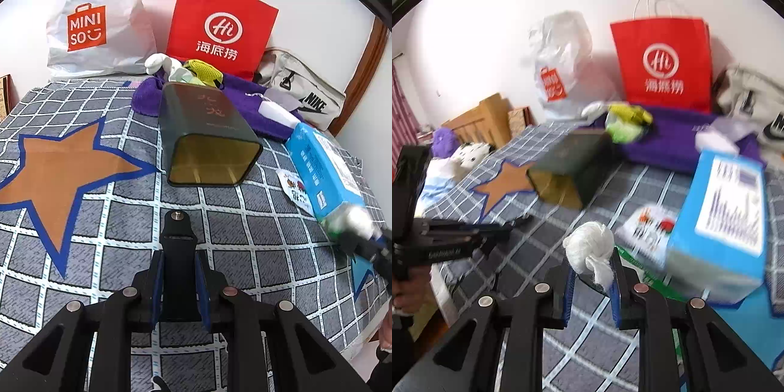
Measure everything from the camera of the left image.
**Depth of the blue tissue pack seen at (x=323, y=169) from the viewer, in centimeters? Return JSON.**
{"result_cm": 20.6}

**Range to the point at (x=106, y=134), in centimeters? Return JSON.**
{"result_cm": 18.8}

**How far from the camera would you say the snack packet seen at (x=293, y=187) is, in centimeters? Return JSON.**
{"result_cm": 21.7}

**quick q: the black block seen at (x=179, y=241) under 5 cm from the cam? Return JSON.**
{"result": false}

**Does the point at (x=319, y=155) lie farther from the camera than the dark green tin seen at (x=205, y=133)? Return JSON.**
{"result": true}

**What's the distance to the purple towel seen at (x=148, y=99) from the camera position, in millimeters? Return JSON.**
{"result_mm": 220}

